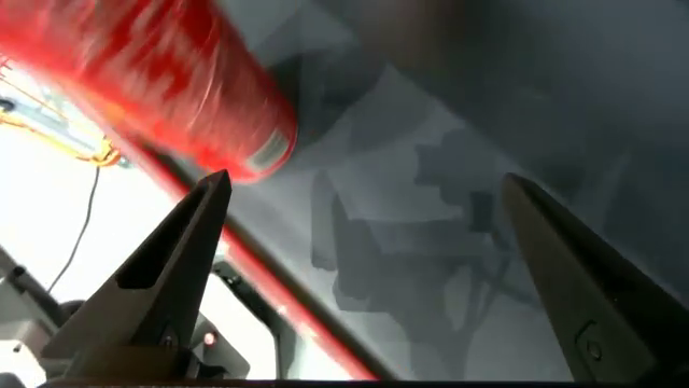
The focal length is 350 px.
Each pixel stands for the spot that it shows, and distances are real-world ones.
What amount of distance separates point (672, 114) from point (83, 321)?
0.306m

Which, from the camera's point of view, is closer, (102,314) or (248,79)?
(102,314)

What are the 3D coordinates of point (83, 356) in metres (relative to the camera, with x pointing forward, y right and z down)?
(0.062, -0.046, 0.029)

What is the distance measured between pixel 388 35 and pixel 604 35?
14.1 centimetres

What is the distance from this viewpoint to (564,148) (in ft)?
0.715

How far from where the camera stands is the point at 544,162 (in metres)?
0.217

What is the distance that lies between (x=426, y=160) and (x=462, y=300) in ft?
0.281

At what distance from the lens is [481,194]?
0.215 meters

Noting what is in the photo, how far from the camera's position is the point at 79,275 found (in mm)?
1160

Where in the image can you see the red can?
[160,86]

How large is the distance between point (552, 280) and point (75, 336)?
0.110 m

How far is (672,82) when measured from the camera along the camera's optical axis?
0.222m

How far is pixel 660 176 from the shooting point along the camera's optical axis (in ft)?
0.698

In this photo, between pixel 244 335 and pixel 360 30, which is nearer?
pixel 360 30

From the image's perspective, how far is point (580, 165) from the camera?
0.216 metres

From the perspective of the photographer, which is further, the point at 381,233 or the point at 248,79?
the point at 381,233

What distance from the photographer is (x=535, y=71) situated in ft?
0.747

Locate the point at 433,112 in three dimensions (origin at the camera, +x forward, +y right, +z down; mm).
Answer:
(225, 57, -51)
